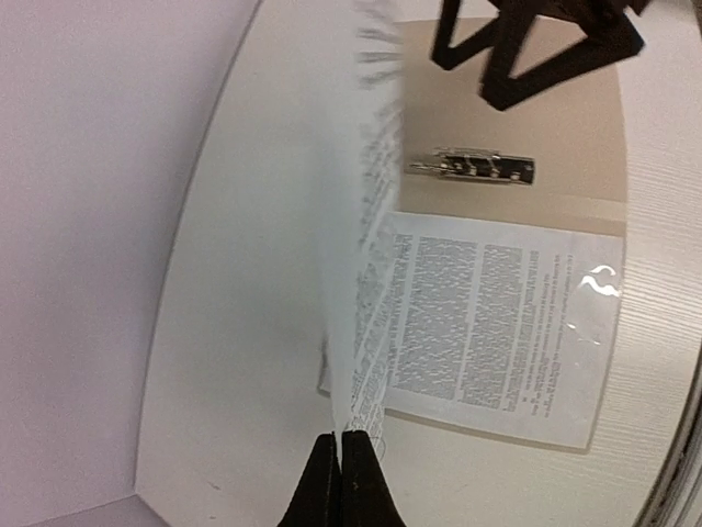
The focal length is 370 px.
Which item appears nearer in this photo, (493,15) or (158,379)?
(493,15)

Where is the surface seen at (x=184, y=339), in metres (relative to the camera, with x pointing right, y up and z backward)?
(-0.232, -0.123, -0.517)

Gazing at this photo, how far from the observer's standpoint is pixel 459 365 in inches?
13.85

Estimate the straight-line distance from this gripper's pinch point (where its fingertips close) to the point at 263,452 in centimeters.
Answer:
40.5

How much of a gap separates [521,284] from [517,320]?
0.035m

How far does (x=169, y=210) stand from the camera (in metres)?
0.562

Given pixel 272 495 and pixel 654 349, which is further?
pixel 272 495

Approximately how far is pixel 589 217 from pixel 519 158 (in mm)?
96

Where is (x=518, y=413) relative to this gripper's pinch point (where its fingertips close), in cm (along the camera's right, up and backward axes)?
(17.5, -10.0, -22.5)

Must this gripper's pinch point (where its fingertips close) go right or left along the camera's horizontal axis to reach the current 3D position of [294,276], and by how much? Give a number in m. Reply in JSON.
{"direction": "left", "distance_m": 0.055}

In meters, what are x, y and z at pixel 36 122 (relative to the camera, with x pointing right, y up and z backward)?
(-0.376, 0.167, -0.336)

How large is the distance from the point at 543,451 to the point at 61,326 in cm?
61.2

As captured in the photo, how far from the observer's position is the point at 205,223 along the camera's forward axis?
1.741 feet

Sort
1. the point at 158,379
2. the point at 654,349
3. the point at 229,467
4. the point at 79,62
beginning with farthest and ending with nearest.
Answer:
the point at 158,379, the point at 229,467, the point at 79,62, the point at 654,349

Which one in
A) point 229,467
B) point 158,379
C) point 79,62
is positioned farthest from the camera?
point 158,379

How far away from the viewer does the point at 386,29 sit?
449 mm

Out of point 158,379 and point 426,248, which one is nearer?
point 426,248

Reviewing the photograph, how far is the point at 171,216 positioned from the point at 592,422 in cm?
63.5

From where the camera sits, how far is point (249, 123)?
52.6 cm

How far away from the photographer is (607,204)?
308 mm

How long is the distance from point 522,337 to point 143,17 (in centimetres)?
64.2

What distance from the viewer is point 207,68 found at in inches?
21.76

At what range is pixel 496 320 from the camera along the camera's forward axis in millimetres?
343

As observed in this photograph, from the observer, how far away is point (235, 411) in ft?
1.506

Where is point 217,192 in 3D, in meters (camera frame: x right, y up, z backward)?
(-0.182, 0.096, -0.529)

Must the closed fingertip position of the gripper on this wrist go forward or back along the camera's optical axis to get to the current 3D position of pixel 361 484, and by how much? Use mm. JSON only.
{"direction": "back", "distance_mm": 27}

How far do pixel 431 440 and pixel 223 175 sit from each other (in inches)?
17.75
